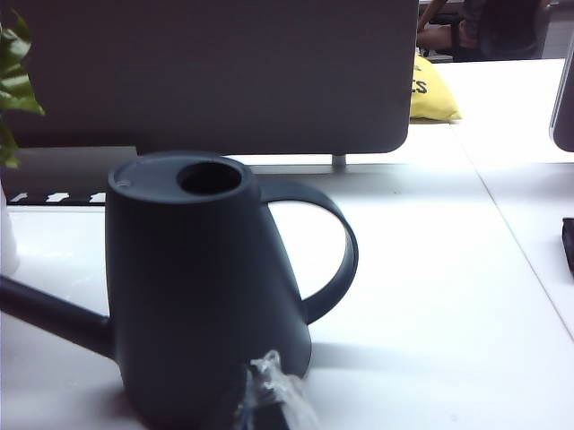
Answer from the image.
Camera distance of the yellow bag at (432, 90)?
78.9 centimeters.
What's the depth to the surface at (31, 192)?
63.6 centimeters.
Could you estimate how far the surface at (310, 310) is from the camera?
32.3 centimeters.
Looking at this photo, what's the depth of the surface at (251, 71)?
57.8 centimeters.
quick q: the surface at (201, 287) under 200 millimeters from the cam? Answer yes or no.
No.
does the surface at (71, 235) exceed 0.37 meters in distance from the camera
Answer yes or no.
Yes.
